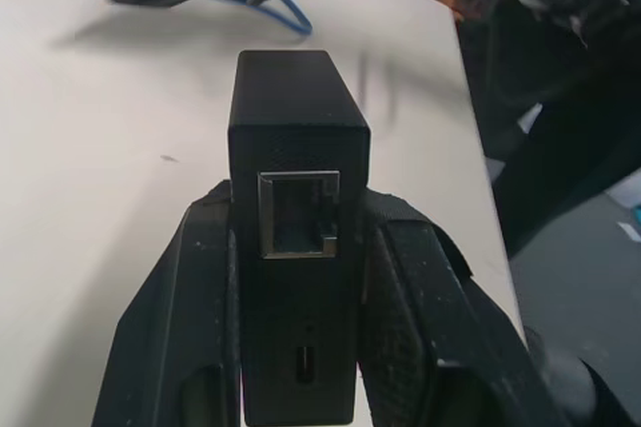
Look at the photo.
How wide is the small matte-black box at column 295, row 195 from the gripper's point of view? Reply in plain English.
Looks like 1.8 centimeters.
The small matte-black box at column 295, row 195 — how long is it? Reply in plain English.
That's around 7.3 centimeters.
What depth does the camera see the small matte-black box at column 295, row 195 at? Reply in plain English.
The camera is 7.6 centimeters from the small matte-black box at column 295, row 195.
